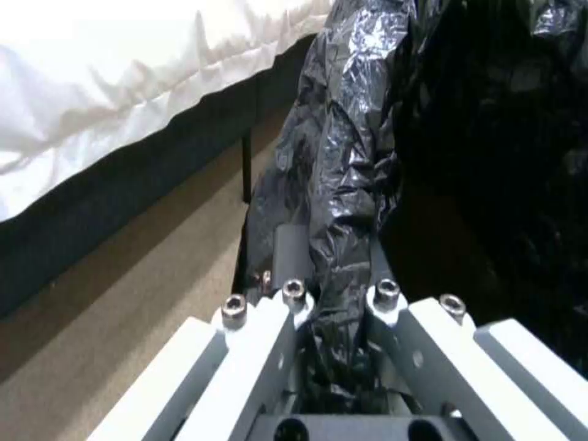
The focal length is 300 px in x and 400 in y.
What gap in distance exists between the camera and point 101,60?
348 mm

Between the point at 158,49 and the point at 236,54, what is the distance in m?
0.181

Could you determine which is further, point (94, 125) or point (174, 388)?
point (94, 125)

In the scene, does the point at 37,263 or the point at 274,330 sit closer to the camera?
the point at 274,330

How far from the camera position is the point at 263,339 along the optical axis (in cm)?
7.7

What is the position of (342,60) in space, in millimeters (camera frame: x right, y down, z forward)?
(20, -50, 125)

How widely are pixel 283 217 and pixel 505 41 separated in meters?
0.139

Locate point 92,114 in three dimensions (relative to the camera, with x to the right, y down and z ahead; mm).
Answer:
(-245, -95, 359)

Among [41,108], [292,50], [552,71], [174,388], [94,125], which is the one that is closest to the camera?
[174,388]

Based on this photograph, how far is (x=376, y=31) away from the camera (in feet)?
0.424

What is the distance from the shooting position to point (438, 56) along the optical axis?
0.165m

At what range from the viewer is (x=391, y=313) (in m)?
0.090

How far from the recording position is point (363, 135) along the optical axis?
113mm

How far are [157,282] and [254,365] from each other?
67.0 cm

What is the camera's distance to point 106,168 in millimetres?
421

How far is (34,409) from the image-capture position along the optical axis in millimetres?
480

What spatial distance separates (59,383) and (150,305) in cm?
17.3

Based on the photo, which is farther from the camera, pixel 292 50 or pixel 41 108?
pixel 292 50

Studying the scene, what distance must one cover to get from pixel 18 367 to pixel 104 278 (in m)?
0.182

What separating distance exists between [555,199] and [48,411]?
0.679 meters

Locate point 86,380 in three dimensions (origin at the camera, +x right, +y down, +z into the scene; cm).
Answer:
(-36.3, 21.3, 51.7)

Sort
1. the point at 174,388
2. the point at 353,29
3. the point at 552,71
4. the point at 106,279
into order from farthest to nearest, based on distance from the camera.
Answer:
the point at 106,279 → the point at 552,71 → the point at 353,29 → the point at 174,388

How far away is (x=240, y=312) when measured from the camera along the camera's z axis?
0.088 m
